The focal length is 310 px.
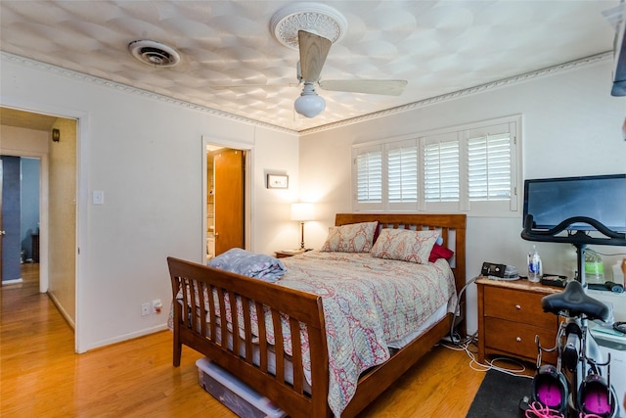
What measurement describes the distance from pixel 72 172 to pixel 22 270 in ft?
14.7

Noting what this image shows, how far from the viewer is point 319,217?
174 inches

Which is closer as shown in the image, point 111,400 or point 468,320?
point 111,400

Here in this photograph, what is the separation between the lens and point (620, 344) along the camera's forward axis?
1809 mm

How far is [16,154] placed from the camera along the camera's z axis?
425cm

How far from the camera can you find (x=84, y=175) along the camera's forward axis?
2.78m

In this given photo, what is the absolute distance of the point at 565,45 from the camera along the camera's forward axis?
7.46 feet

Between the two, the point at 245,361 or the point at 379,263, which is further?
the point at 379,263

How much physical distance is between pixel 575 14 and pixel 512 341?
7.44 feet

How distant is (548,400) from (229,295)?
176cm

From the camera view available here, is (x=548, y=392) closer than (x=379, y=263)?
Yes

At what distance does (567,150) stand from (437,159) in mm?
1059

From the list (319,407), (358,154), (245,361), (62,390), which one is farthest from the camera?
(358,154)

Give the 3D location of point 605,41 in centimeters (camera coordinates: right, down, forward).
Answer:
(208, -119, 222)

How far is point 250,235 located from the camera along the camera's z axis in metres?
4.12

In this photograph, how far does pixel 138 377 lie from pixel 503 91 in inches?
154

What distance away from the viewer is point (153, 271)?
3.21 m

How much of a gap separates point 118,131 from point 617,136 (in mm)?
4181

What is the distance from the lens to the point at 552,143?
8.61 ft

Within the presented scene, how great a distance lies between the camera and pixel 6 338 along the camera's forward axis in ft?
9.95

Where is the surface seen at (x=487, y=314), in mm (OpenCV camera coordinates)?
(1413, 855, 2529)

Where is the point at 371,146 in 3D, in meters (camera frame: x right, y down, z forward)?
(0.72, -0.77, 3.84)

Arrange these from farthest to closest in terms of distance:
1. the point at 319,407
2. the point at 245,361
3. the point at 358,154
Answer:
the point at 358,154 > the point at 245,361 > the point at 319,407
